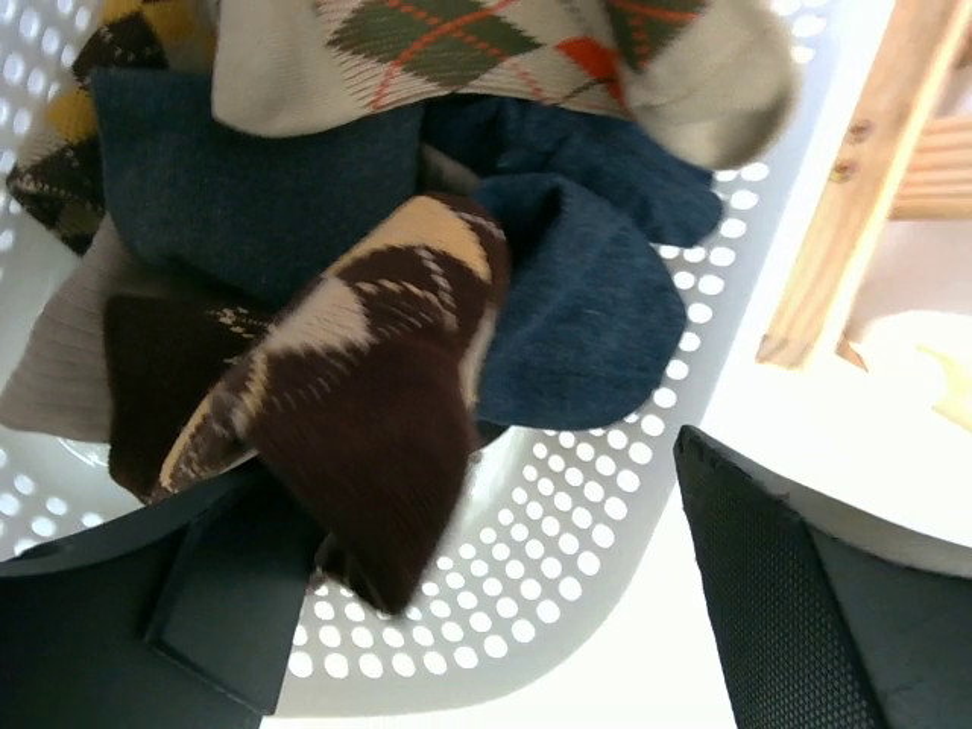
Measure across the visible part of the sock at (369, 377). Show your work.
Real size ≈ 4.4 cm
Edge pixels: (270, 329), (473, 428)
Size in pixels = √((473 − 270)² + (428 − 329)²) = 226 px
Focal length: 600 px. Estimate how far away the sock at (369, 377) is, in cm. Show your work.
Depth = focal length × real size / size in pixels = 600 × 4.4 / 226 = 11.7 cm
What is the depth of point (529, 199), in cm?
16.6
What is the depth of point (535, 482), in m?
0.261
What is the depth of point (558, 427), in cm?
21.0
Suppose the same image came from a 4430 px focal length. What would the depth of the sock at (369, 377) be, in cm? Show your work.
Depth = focal length × real size / size in pixels = 4430 × 4.4 / 226 = 86.2 cm
